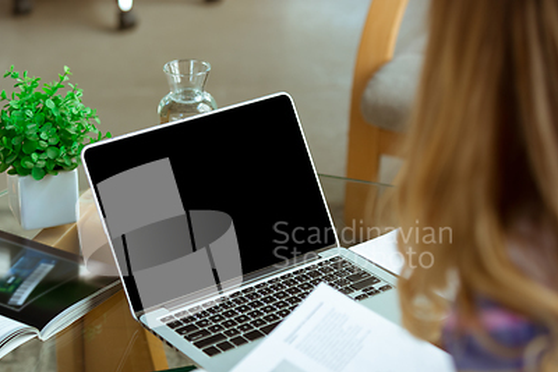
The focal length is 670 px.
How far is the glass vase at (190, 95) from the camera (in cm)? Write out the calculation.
Edges: (183, 59), (183, 118)
Physical span ≈ 10.8 cm
Span in the image = 118 − 59 = 59 px
Distance from the camera = focal length × physical span ÷ span in the image = 670 × 10.8 ÷ 59 = 122.6 cm
